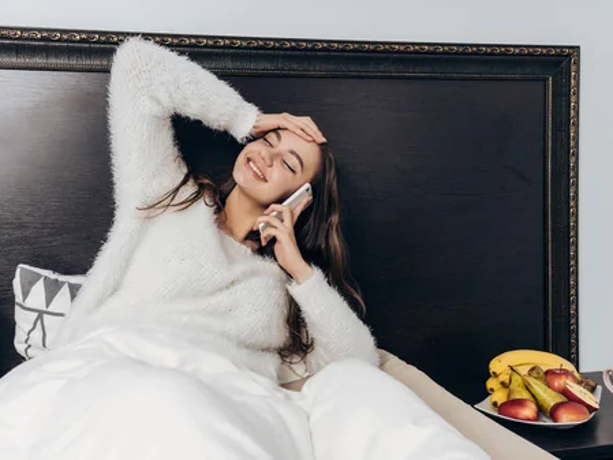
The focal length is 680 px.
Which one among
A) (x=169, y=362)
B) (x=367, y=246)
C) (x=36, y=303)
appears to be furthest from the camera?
(x=367, y=246)

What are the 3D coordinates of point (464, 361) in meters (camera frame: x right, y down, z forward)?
(0.48, 0.40, 2.07)

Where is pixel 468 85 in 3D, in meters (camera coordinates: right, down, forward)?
(0.48, -0.43, 2.05)

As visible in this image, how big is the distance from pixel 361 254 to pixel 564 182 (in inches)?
27.1

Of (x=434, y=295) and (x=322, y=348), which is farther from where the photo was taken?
(x=434, y=295)

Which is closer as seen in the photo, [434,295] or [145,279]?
[145,279]

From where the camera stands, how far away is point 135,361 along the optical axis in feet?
3.58

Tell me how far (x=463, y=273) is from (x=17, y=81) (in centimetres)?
137

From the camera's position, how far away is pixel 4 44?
1.70m

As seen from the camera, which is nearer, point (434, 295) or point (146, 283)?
point (146, 283)

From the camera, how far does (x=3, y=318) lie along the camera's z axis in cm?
174

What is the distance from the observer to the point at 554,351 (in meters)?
2.13

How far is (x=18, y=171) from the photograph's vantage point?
175cm

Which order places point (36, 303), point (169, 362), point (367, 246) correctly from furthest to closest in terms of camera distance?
point (367, 246)
point (36, 303)
point (169, 362)

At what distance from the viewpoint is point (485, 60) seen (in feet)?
6.67

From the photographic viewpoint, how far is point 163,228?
5.40ft

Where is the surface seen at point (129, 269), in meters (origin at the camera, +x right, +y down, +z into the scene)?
(-0.43, 0.10, 1.63)

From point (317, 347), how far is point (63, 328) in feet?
2.00

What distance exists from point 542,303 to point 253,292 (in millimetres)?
994

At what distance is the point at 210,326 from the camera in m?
1.58

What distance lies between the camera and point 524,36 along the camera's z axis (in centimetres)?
214

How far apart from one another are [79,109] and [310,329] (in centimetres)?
83

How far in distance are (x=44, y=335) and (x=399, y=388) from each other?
929mm
